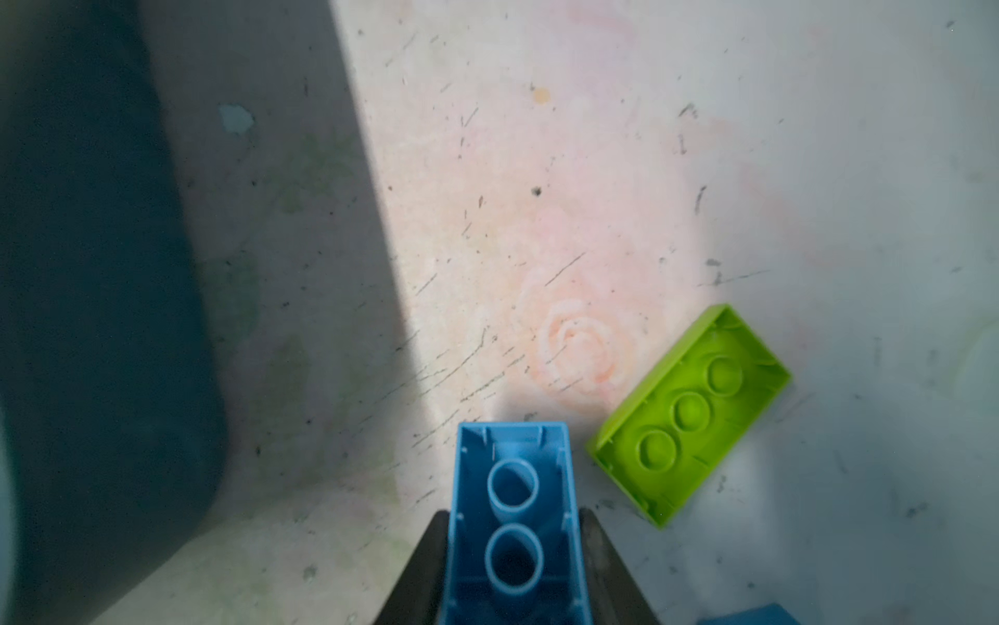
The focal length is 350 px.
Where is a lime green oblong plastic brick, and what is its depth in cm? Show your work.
Position in the image: (702, 396)
Edge pixels: (621, 488), (755, 336)
Size in the image = sqrt((755 - 621)^2 + (488 - 336)^2) = 203 px
Physical size ≈ 6.5 cm
Depth = focal length * physical size / size in the image = 350 * 6.5 / 203 = 11.2 cm
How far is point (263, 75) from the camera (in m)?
0.12
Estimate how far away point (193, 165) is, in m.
0.12
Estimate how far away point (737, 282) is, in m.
0.13
